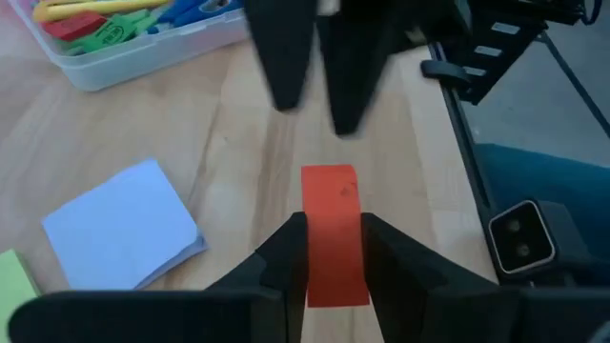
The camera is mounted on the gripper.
What's the straight distance from the spot at (591, 148) over to the small orange block seen at (332, 214)? Use m.

about 2.027 m

From where this photo was taken, how far away is the small orange block seen at (332, 214)? Use m.

about 0.105 m

The spot at (518, 313) or the spot at (66, 219), farther from camera?

the spot at (66, 219)

Work out how far the spot at (591, 148) is from the camera's viewpoint. Use m.

about 1.539 m

Depth reading at the spot at (544, 102)? Use m.

about 1.709 m

how far away is the spot at (414, 107) from the camera in this shot
Use m.

about 0.319 m

